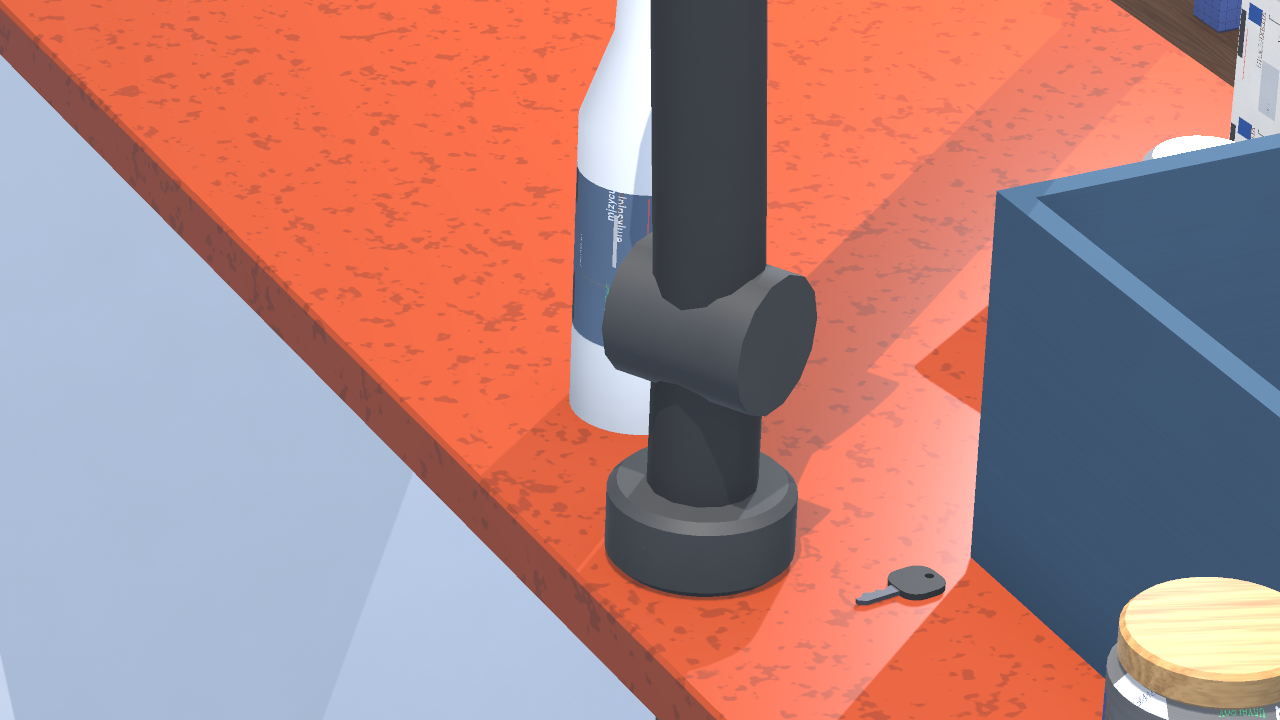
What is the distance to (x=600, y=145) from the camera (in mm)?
2389

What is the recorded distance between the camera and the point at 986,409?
91.49 inches

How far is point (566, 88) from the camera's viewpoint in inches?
108.35

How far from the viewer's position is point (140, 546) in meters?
3.30

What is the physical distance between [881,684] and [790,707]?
0.04 m

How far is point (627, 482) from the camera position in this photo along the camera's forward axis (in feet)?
7.66

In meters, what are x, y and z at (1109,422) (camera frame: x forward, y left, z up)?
(2.235, -0.185, -0.025)

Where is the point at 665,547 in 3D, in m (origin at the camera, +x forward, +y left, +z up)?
(2.312, -0.010, -0.076)

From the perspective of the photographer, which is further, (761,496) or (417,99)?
(417,99)

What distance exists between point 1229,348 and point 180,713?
115.1 cm

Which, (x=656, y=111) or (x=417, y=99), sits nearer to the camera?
(x=656, y=111)

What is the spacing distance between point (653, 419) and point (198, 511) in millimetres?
1028

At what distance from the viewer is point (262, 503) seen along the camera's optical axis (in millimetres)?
3329

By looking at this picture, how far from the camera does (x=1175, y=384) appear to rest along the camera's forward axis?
2183mm

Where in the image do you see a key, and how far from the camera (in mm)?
(908,585), 2332 mm

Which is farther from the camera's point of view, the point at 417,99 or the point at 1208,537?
the point at 417,99

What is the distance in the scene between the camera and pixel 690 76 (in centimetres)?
222.1

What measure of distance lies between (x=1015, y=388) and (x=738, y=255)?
0.13 m
